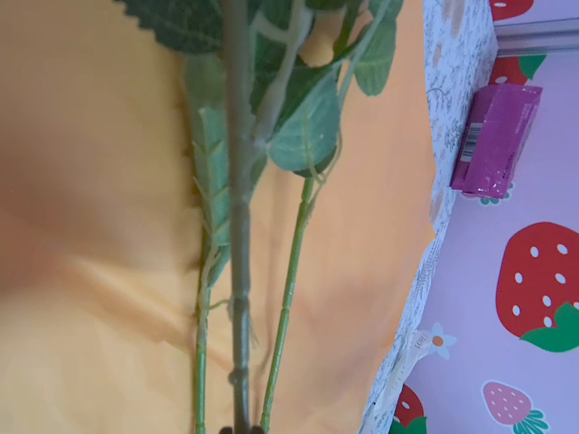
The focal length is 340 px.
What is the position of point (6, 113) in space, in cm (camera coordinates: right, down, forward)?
(-6.5, -2.2, 7.2)

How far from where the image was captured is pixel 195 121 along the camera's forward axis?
0.338 ft

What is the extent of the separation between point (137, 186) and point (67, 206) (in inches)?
0.86

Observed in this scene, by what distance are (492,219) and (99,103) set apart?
656 mm

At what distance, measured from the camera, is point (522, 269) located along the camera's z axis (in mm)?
600

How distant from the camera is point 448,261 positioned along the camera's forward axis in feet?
2.146

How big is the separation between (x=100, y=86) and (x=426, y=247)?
1.557ft

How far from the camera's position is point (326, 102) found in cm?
13.5

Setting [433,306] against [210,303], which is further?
[433,306]

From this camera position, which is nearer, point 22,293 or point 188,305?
point 22,293

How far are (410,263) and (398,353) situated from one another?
169 mm

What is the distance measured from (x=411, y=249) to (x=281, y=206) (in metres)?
0.295

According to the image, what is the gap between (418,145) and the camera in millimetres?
355

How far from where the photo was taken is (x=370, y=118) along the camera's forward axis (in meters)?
0.246

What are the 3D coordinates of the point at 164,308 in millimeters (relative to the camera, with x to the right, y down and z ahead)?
(-49, 34, 125)

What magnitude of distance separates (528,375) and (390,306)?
35.0cm

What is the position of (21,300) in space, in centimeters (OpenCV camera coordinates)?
(-7.3, 2.1, 8.2)

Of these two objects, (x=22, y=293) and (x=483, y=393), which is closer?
(x=22, y=293)

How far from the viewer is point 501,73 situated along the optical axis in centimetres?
61.8

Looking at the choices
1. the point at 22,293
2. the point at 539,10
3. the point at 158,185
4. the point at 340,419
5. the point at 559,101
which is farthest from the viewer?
the point at 559,101

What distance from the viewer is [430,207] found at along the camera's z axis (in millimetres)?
462

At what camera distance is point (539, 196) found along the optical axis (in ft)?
1.946

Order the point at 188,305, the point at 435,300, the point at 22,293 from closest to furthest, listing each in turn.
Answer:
the point at 22,293 < the point at 188,305 < the point at 435,300
